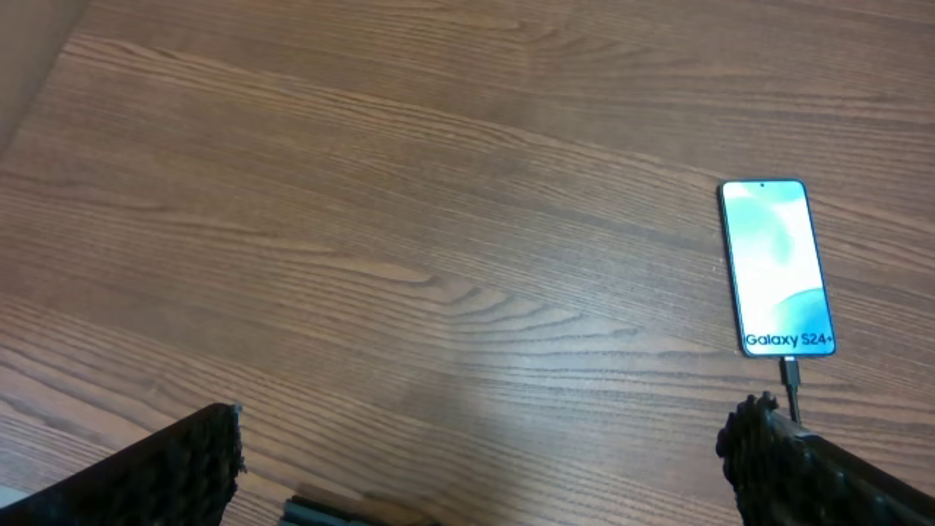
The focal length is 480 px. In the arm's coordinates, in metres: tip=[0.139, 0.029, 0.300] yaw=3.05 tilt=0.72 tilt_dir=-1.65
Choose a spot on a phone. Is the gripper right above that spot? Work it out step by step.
Phone: at (780, 297)
Spot straight below the gripper: (471, 403)
Error right in the picture ≈ 0.264 m
Error up in the picture ≈ 0.089 m
Picture right, in the arm's axes = (cos(yaw), sin(yaw)) = (cos(3.05), sin(3.05)) = (-0.996, 0.091)
Picture up, in the arm's axes = (-sin(yaw), cos(yaw)) = (-0.091, -0.996)
Move = error right · picture right + error up · picture up = 0.264 · (-0.996, 0.091) + 0.089 · (-0.091, -0.996) = (-0.271, -0.065) m
New position = tip + move = (0.139, 0.029) + (-0.271, -0.065) = (-0.132, -0.036) m
Length of the move = √((-0.271)² + (-0.065)²) = 0.279 m
Lined up (within 0.02 m)? 0.279 ≥ 0.02, so no
